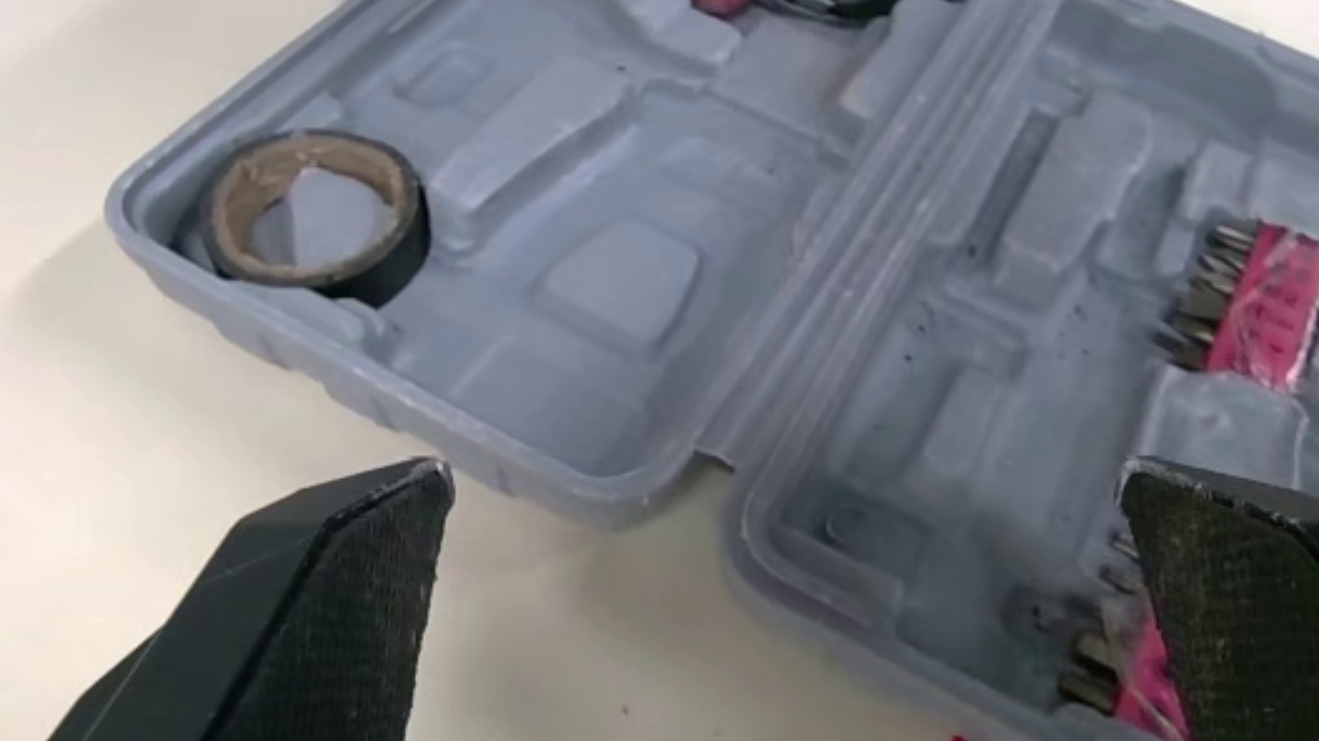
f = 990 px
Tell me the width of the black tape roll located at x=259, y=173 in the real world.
4.5 cm
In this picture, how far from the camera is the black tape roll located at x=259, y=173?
20.1 cm
